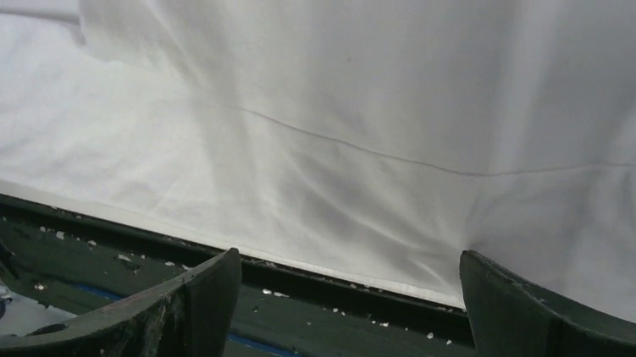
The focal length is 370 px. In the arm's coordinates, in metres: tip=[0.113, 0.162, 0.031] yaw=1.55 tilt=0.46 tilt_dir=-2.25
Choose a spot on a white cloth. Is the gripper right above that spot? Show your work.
White cloth: pixel (355, 137)
Where the gripper would land: (367, 225)
Gap right in the image ~ -0.005 m
Gap up in the image ~ 0.043 m
Image right, in the arm's axes = (cos(yaw), sin(yaw)) = (cos(1.55), sin(1.55)) = (0.021, 1.000)
Image up, in the arm's axes = (-sin(yaw), cos(yaw)) = (-1.000, 0.021)
Move = gap right * image right + gap up * image up = -0.005 * (0.021, 1.000) + 0.043 * (-1.000, 0.021) = (-0.043, -0.004) m
New position = tip + move = (0.113, 0.162) + (-0.043, -0.004) = (0.070, 0.158) m
Length of the move = sqrt((-0.043)**2 + (-0.004)**2) = 0.043 m
Lined up (within 0.02 m)? 0.043 >= 0.02, so no
